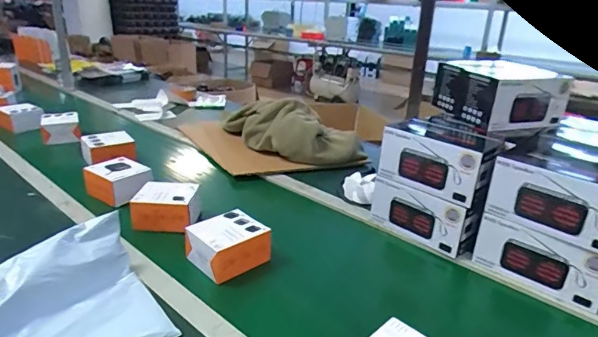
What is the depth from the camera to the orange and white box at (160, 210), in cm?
84.2
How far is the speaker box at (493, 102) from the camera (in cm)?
90.2
